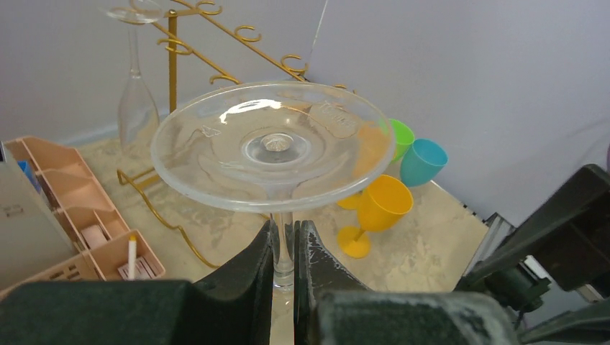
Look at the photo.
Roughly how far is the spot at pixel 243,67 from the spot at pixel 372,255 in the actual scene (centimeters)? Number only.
58.2
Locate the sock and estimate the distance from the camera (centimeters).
Not found
